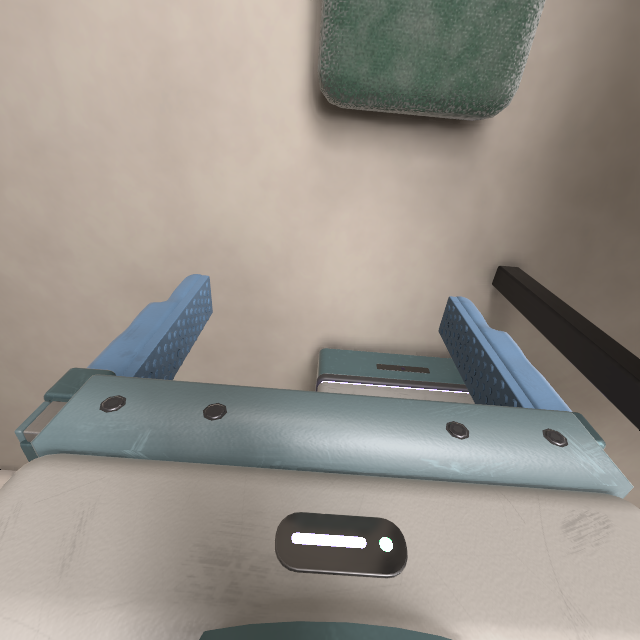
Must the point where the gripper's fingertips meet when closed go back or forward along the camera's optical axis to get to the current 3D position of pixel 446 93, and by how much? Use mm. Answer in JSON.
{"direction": "forward", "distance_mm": 405}

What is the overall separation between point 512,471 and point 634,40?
3.152 feet

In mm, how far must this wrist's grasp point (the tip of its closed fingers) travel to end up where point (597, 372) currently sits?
572

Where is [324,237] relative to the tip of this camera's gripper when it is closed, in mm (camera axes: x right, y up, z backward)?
(7, 193, -667)

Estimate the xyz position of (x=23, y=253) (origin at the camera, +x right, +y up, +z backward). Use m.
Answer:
(-0.756, 0.170, -0.870)

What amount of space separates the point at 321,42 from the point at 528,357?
0.932 m

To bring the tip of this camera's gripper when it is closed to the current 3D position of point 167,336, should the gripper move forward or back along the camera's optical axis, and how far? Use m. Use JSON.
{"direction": "back", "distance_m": 0.047}

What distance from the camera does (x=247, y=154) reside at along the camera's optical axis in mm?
744

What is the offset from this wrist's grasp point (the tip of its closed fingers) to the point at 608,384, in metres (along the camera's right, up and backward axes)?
(0.428, -0.104, -0.347)

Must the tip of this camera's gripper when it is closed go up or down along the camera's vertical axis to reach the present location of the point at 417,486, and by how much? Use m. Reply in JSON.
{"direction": "down", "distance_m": 0.036}

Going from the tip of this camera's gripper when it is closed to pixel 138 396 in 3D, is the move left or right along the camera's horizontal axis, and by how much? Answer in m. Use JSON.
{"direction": "left", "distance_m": 0.042}

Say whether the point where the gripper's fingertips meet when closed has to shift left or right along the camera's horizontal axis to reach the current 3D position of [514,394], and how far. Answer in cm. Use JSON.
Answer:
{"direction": "right", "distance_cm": 5.5}

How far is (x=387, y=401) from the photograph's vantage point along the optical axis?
3.02 inches

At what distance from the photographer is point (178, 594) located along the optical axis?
0.141 ft

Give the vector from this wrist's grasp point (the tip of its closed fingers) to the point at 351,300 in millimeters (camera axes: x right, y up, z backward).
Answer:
(80, 45, -751)

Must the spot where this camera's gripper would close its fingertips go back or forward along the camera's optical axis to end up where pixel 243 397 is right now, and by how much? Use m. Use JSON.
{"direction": "back", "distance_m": 0.089}

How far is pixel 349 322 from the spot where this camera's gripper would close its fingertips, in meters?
0.789

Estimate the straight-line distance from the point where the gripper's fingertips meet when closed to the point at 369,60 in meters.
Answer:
0.563

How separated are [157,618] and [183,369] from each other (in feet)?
3.564

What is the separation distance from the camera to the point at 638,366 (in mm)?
499
